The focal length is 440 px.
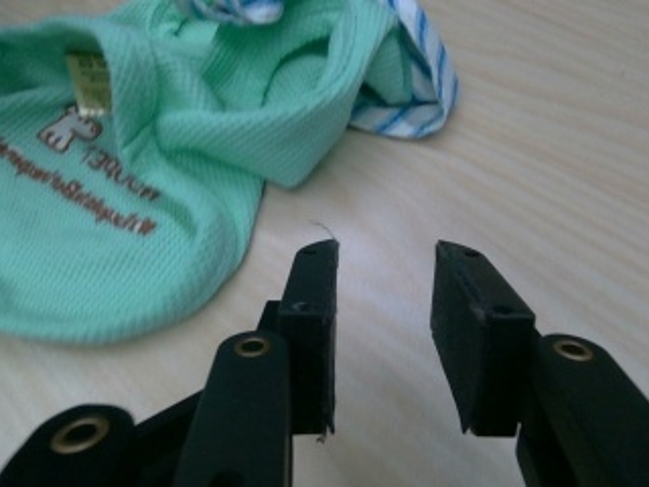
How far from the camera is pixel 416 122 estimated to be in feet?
0.612

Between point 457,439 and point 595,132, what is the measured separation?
0.456ft

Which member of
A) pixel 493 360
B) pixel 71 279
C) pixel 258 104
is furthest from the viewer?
pixel 258 104

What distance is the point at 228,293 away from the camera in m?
0.158

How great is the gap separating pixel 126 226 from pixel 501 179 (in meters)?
0.149

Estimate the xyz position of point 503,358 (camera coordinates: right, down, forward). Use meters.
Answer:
(0.030, 0.019, 0.071)

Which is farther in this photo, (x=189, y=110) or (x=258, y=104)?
(x=258, y=104)

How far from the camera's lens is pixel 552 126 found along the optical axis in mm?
184

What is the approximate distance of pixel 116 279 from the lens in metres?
0.164

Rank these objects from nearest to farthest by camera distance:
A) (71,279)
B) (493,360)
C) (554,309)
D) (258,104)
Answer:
(493,360) < (554,309) < (71,279) < (258,104)

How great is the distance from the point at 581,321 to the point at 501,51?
13.7 centimetres

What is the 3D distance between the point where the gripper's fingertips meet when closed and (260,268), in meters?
0.062

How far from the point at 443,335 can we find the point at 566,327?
73 millimetres

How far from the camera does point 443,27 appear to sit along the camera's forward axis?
222mm

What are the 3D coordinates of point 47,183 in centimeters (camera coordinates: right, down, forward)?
(-11.6, -2.5, 18.9)

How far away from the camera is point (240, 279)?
16.0 centimetres

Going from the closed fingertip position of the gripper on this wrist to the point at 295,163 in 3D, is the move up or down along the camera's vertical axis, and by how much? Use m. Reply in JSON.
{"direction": "up", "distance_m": 0.036}

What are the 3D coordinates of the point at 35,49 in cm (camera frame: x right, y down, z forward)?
(-11.9, -8.0, 18.5)

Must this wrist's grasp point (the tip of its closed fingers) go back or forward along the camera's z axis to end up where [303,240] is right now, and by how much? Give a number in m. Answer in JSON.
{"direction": "forward", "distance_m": 0.054}

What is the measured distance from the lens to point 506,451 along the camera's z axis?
0.412 feet

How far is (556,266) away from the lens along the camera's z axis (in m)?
0.153

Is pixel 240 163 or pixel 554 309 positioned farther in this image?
pixel 240 163

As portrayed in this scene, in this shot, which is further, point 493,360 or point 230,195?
point 230,195

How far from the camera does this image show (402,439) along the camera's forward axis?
0.130 metres

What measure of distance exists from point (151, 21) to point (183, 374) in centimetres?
17.3

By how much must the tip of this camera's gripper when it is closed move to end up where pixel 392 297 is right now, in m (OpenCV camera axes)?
(0.010, 0.012, 0.040)
